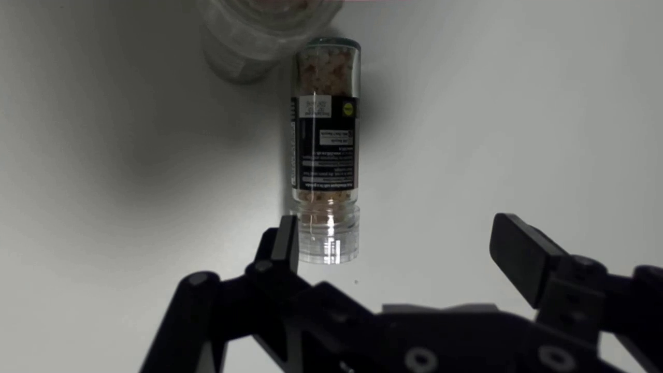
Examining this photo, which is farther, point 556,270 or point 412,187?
point 412,187

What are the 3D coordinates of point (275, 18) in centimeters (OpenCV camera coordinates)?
(-1.5, -5.0, 10.6)

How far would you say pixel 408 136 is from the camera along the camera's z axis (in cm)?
26.5

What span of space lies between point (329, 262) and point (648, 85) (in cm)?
36.0

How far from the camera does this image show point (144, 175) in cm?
21.3

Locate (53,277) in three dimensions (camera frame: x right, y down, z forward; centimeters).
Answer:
(-15.8, 5.3, 20.6)

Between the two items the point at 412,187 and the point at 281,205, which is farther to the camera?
the point at 412,187

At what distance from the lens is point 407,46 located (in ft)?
0.834

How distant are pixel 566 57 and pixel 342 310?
12.80 inches

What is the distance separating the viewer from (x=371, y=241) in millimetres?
268

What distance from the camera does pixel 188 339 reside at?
0.083m

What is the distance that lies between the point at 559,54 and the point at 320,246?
0.263m

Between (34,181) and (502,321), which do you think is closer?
(502,321)

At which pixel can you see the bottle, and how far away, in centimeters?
[327,145], 20.3 centimeters

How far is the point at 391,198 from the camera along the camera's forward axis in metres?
0.268

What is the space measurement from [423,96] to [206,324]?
0.227m

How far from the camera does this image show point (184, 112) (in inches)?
8.43

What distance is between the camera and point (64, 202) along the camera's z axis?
0.664 feet
